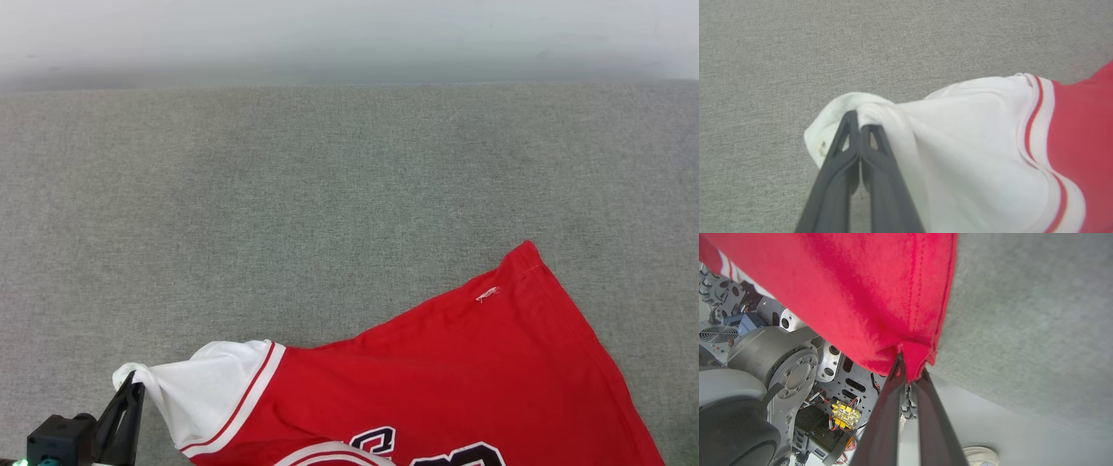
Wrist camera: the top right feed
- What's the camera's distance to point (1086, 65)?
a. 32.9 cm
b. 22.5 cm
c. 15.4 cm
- b.
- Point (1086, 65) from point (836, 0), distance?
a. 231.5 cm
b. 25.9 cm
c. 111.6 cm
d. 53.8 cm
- b.
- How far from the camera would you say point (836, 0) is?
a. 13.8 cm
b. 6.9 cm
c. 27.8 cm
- c.
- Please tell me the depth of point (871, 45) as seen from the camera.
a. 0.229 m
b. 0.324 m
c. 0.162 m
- a.
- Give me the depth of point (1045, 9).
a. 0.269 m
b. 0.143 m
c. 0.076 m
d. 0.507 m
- a.
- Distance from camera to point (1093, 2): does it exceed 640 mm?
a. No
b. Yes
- a.
